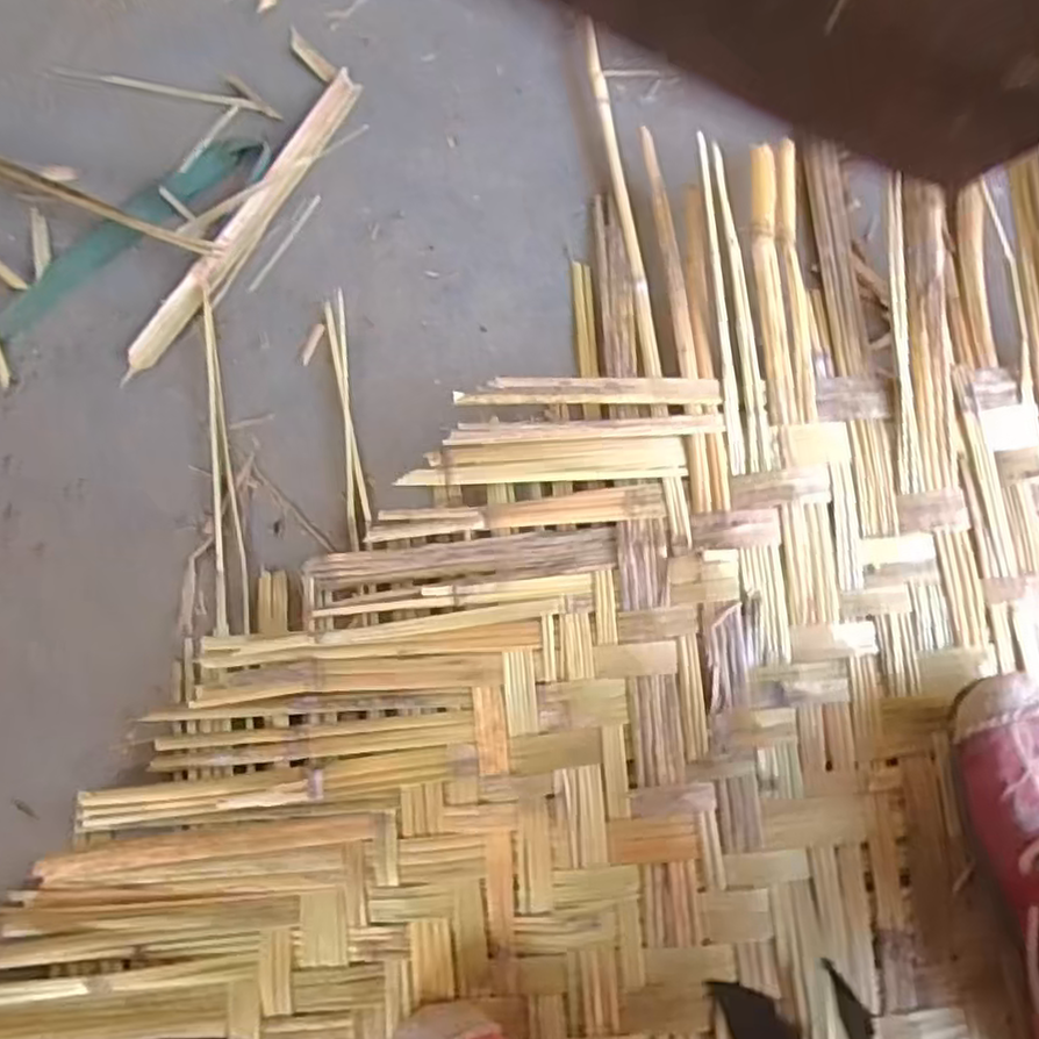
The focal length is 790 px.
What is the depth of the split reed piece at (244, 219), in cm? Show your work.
Endpoints: (357, 81), (130, 379)
Actual size ≈ 24.5 cm
Apparent size = √((357 - 130)² + (379 - 81)²) = 375 px
Depth = focal length · actual size / apparent size = 790 · 24.5 / 375 = 51.6 cm
